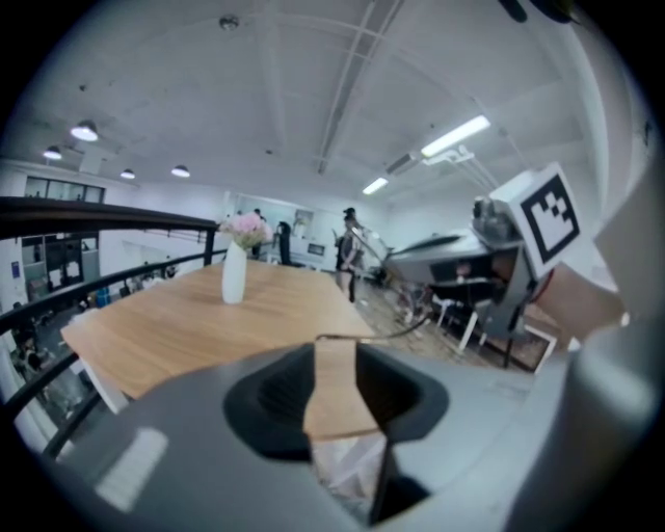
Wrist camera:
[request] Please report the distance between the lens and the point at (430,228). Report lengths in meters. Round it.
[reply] roughly 3.72 m
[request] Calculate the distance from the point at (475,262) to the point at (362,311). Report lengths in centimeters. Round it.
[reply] roughly 270 cm
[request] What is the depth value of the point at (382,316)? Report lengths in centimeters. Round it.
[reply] roughly 260 cm
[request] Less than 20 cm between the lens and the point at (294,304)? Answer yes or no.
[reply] no
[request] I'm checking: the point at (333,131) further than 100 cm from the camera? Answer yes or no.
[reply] yes
